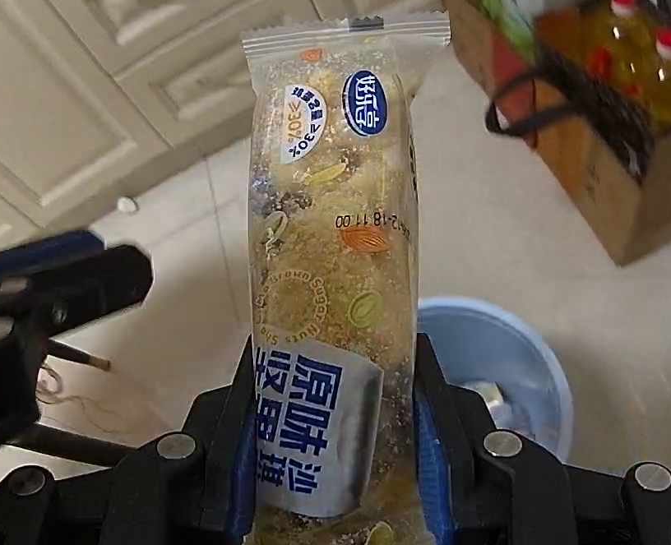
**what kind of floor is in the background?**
It's a pale, glossy tiled floor.

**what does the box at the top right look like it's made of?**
It looks like brown cardboard.

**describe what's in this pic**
A black and blue gripper holds up a clear-wrapped snack bar with Chinese lettering, above a tiled floor with cream cabinets, a round bin and a cardboard box of bottles behind it.

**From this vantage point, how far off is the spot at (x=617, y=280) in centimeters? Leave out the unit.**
66.7

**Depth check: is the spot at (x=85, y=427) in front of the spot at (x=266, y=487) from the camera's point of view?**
no

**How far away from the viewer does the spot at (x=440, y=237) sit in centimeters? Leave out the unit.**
80.6

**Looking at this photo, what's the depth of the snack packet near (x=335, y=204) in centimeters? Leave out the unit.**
9.9

